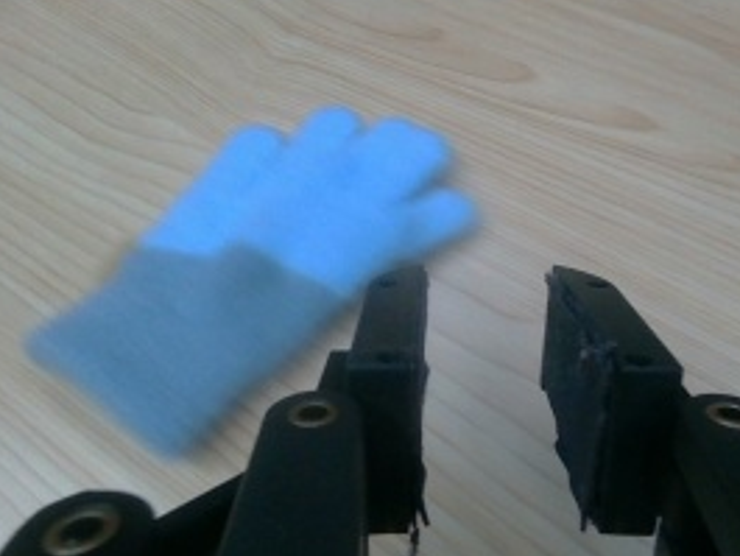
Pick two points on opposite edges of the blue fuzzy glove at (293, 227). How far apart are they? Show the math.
Physical span ≈ 12.8 cm
Edges: (86, 389), (421, 129)
Span in pixels = √((421 - 86)² + (389 - 129)²) = 424 px
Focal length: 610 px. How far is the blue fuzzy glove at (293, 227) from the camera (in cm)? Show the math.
Depth = focal length · physical span / span in pixels = 610 · 12.8 / 424 = 18.4 cm
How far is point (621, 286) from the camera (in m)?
0.185
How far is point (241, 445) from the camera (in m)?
0.163
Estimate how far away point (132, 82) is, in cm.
23.3
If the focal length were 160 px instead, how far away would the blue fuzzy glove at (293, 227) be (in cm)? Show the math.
Depth = focal length · physical span / span in pixels = 160 · 12.8 / 424 = 4.8 cm
